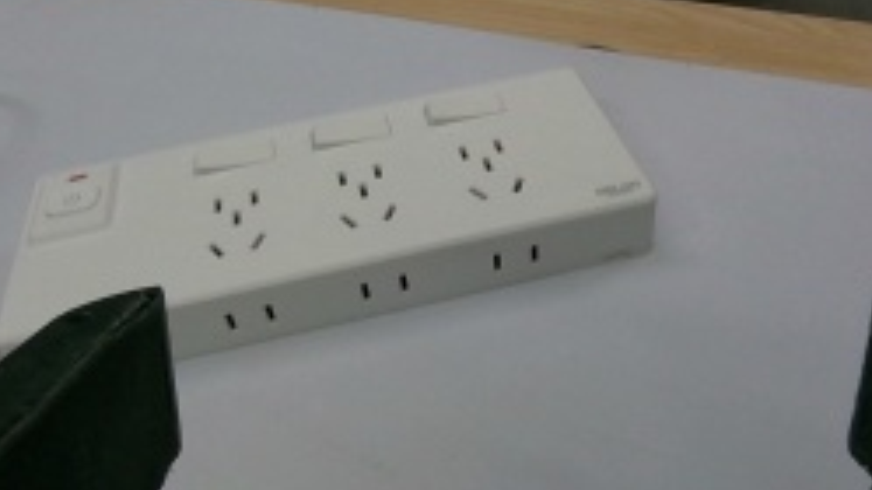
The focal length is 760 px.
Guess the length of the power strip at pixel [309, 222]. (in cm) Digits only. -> 21.1
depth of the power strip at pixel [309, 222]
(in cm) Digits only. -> 25.3
